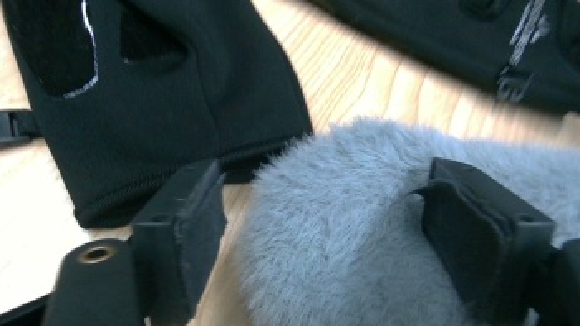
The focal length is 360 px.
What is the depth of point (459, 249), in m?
0.081
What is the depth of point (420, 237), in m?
0.095
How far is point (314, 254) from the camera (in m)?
0.091
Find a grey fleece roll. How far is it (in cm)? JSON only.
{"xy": [362, 320], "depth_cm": 8.3}
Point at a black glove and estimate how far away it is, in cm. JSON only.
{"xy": [161, 85], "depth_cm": 12.5}
